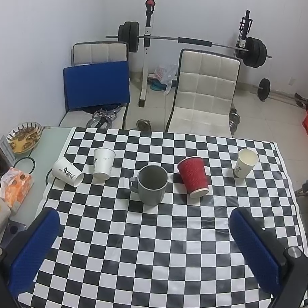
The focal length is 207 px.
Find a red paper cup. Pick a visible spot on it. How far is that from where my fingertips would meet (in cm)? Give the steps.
Where the fingertips would meet: pixel (142, 201), depth: about 13.1 cm
Red paper cup: pixel (193, 177), depth: about 58.5 cm
Forward = object depth - fingertip depth = 58.5 - 13.1 = 45.4 cm
Right of the fingertips: about 14.5 cm
Down from the fingertips: about 5.1 cm
Straight-line distance = sqrt(forward^2 + right^2 + down^2) = sqrt(45.4^2 + 14.5^2 + 5.1^2) = 47.9 cm
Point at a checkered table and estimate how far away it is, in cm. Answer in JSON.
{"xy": [159, 249], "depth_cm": 50.2}
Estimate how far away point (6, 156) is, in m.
0.62
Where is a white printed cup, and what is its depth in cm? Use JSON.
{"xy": [67, 172], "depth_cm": 59.6}
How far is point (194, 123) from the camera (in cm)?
128.4
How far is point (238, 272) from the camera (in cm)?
44.4
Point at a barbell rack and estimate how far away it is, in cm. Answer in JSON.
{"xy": [192, 41], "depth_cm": 176.7}
